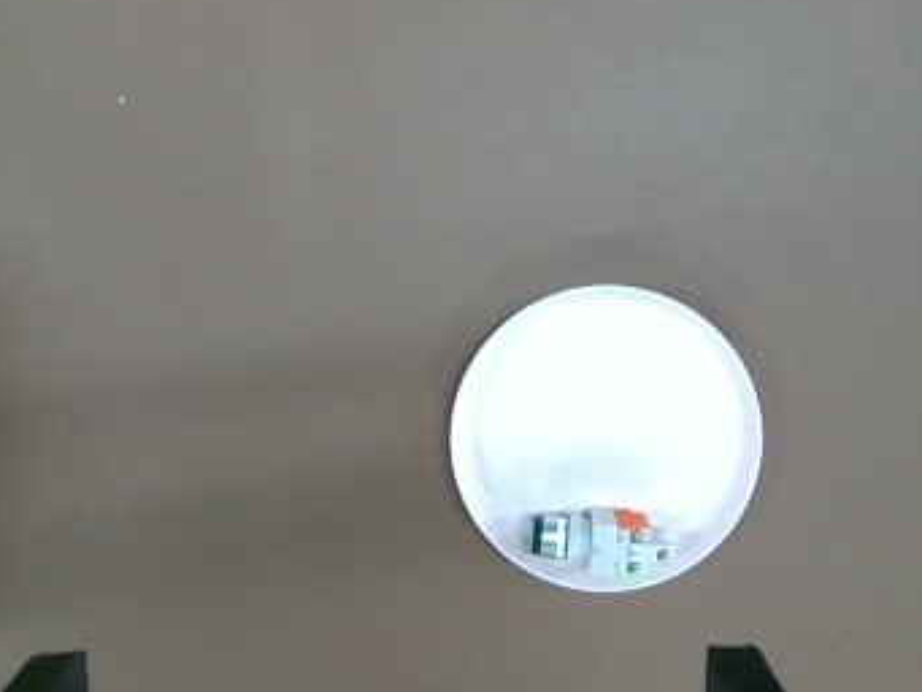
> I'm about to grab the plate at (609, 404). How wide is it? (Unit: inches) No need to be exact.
7 in
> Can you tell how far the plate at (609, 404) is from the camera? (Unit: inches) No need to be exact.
25 in
